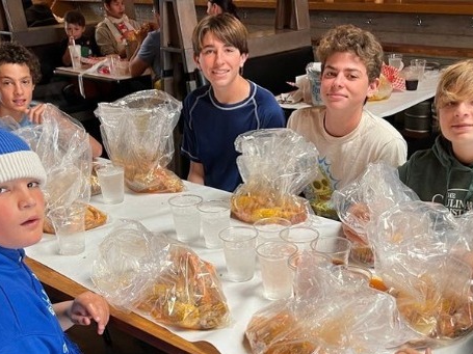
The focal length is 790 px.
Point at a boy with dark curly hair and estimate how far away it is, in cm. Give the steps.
Pixel: (346, 116)
Opposite edges: (336, 216), (350, 25)
Size in pixels = √((350 − 336)² + (216 − 25)²) = 192 px
True size ≈ 57.8 cm
Distance from the camera = focal length × true size / size in pixels = 790 × 57.8 / 192 = 237.8 cm
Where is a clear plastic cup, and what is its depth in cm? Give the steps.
Pixel: (276, 268)
Opposite edges: (274, 241), (278, 299)
Size in pixels = √((278 − 274)² + (299 − 241)²) = 58 px
True size ≈ 12.8 cm
Distance from the camera = focal length × true size / size in pixels = 790 × 12.8 / 58 = 174.3 cm
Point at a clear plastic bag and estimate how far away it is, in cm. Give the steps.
Pixel: (326, 332)
Opposite edges: (254, 353), (397, 314)
Size in pixels = √((397 − 254)² + (353 − 314)²) = 148 px
True size ≈ 28.4 cm
Distance from the camera = focal length × true size / size in pixels = 790 × 28.4 / 148 = 151.6 cm
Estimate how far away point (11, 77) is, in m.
2.75
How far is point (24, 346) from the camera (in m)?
1.44
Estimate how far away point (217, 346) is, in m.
1.60
